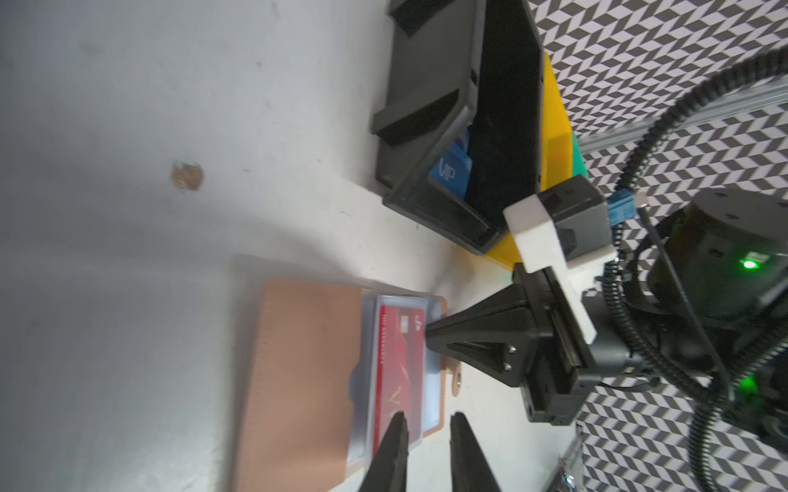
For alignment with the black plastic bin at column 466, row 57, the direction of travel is right.
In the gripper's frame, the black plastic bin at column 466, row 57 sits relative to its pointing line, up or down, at 11.3 centimetres up.
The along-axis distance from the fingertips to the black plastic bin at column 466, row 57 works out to 11.4 centimetres.
